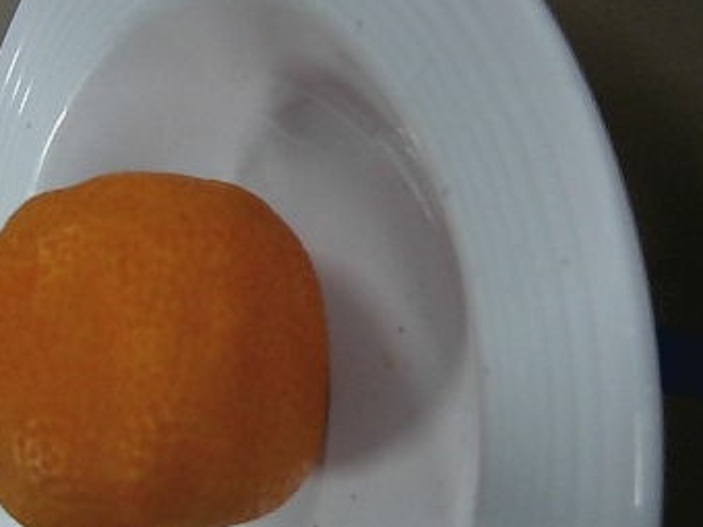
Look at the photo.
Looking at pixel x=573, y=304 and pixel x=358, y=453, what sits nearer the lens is pixel x=573, y=304.
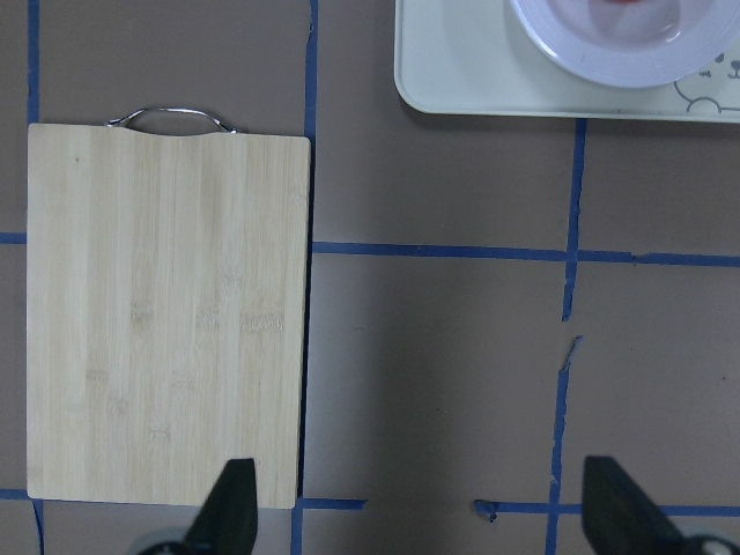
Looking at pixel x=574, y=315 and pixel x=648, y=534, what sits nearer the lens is pixel x=648, y=534.
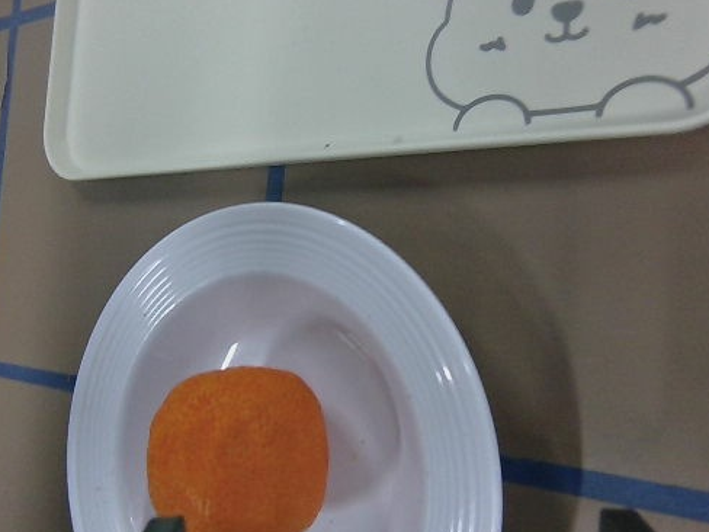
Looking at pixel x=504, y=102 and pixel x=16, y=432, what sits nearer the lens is pixel x=504, y=102.
